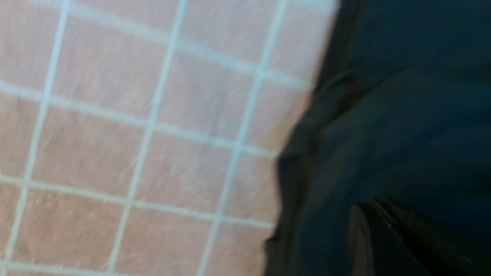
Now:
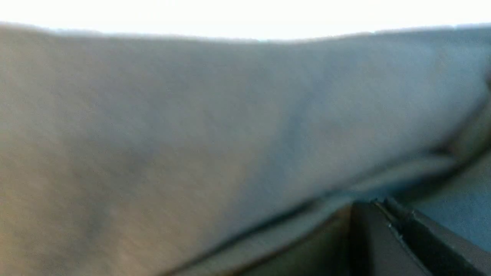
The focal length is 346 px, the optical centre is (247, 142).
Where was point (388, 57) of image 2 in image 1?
out of view
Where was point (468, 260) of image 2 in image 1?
on the gripper
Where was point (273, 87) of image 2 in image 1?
out of view
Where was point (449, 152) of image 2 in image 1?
out of view
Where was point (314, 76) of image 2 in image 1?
out of view
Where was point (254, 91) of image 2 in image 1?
out of view
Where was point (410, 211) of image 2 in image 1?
on the gripper
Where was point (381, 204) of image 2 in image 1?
on the gripper
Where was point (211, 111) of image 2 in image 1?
out of view
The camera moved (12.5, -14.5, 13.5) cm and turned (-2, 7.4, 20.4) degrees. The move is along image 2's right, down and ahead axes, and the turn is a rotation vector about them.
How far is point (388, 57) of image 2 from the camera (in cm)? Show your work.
Match in image 1: out of view, so can't triangulate
Depth: about 10.9 cm
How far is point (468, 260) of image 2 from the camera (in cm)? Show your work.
Match in image 1: it moves with the camera, so can't triangulate
Depth: about 8.3 cm
